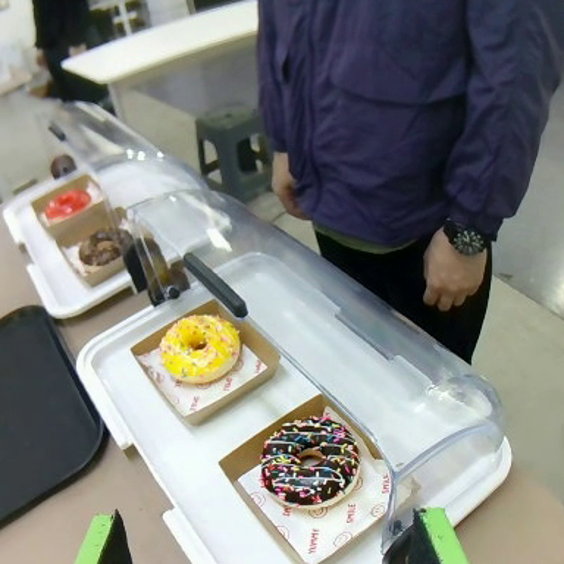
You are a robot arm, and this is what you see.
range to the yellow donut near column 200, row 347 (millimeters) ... 628
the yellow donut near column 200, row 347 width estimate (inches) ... 4
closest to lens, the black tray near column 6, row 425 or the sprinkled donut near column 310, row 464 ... sprinkled donut
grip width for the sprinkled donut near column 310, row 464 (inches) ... 4
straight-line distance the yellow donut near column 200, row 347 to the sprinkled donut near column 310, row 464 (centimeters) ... 22
